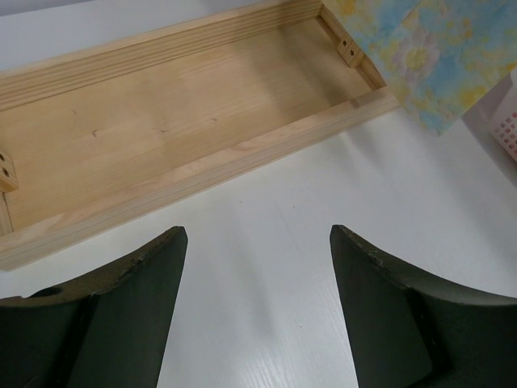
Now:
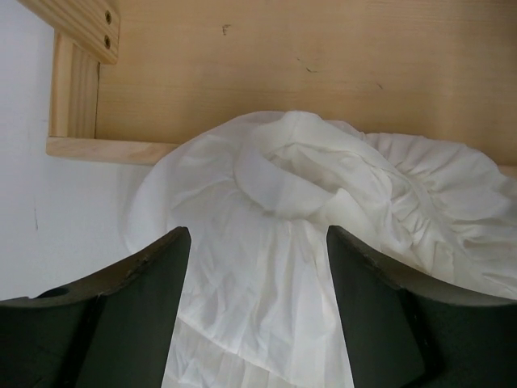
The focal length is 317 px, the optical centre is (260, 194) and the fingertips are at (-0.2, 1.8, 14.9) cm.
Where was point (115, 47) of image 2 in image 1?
[13, 176]
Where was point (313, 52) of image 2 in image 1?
[161, 120]
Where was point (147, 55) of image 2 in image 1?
[42, 172]
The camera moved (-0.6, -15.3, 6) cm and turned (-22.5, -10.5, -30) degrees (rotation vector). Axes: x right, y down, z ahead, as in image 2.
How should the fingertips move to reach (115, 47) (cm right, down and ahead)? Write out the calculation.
In image 1: (13, 176)
Lens distortion: small
Corrected for the turn = (13, 176) rotated by (22.5, 10.5, 30) degrees = (135, -64)
Shift in y = -64 − 47 = -111 px
Pixels from centre = -64 − 194 = -258 px
Depth = (focal length × move down − pixels from centre × move ahead) / shift = (317 × (-15.3) − (-258) × 6) / (-111) = (-4850.1 − (-1548)) / (-111) = -3302.1 / (-111) = 29.7 cm
Right of the camera = (x − centre x) × depth / focal length = (115 − 260) × 29.7 / 317 = -13.6 cm
Down from the camera = (y − centre y) × depth / focal length = (47 − 194) × 29.7 / 317 = -13.8 cm
From the fingertips = (right, down, depth) − fingertips = (-13.6, -13.8, 29.7) − (-0.2, 1.8, 14.9) = (-13.4, -15.6, 14.8) cm
Between the fingers? no
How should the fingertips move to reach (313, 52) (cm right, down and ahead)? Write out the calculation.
In image 1: (161, 120)
Lens distortion: small
Corrected for the turn = (161, 120) rotated by (22.5, 10.5, 30) degrees = (301, -58)
Shift in y = -58 − 52 = -110 px
Pixels from centre = -58 − 194 = -252 px
Depth = (focal length × move down − pixels from centre × move ahead) / shift = (317 × (-15.3) − (-252) × 6) / (-110) = (-4850.1 − (-1512)) / (-110) = -3338.1 / (-110) = 30.3 cm
Right of the camera = (x − centre x) × depth / focal length = (313 − 260) × 30.3 / 317 = 5.1 cm
Down from the camera = (y − centre y) × depth / focal length = (52 − 194) × 30.3 / 317 = -13.6 cm
From the fingertips = (right, down, depth) − fingertips = (5.1, -13.6, 30.3) − (-0.2, 1.8, 14.9) = (5.3, -15.4, 15.4) cm
Between the fingers? no
